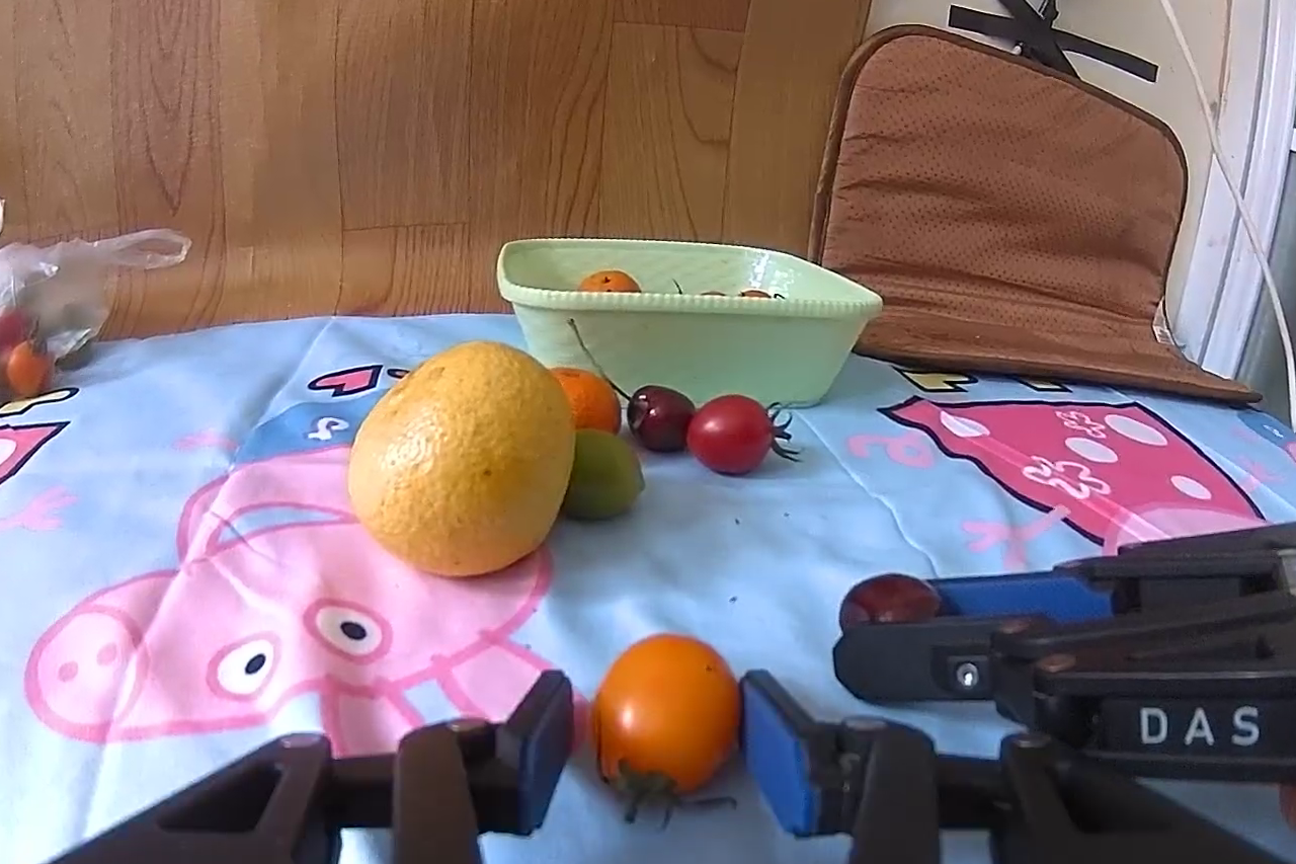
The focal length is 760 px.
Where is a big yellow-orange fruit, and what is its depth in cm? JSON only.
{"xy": [464, 455], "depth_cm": 18.1}
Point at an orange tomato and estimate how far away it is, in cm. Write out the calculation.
Pixel: (666, 711)
Edge pixels: (593, 698), (739, 726)
Size in pixels = sqrt((739 - 593)**2 + (726 - 698)**2) = 149 px
Physical size ~ 2.9 cm
Depth = focal length * physical size / size in pixels = 760 * 2.9 / 149 = 14.8 cm
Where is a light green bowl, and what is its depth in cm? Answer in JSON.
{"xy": [706, 345], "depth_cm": 30.9}
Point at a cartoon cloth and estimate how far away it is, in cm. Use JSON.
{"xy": [92, 593], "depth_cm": 18.1}
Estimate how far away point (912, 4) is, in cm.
44.4
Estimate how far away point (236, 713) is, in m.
0.154
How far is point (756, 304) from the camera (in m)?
0.296
